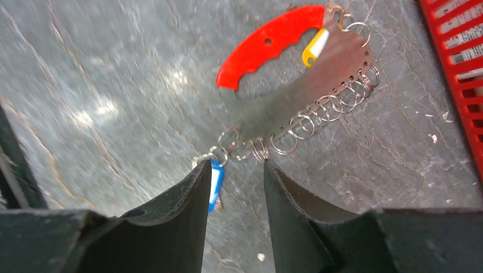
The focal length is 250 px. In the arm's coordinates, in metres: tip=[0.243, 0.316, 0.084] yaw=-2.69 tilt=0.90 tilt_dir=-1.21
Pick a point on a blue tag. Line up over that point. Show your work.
Blue tag: pixel (217, 170)
Going straight down, the gripper lands at: (229, 157)
Error right in the image ≈ -0.012 m
Error up in the image ≈ -0.010 m
Image right, in the arm's axes = (cos(yaw), sin(yaw)) = (cos(-2.69), sin(-2.69)) = (-0.900, -0.436)
Image up, in the arm's axes = (-sin(yaw), cos(yaw)) = (0.436, -0.900)
Move = error right × image right + error up × image up = -0.012 × (-0.900, -0.436) + (-0.010) × (0.436, -0.900) = (0.006, 0.014) m
New position = tip + move = (0.243, 0.316) + (0.006, 0.014) = (0.249, 0.330) m
Length of the move = √(0.006² + 0.014²) = 0.015 m
Lined up before the move (within 0.02 m)? 0.015 < 0.02, so yes
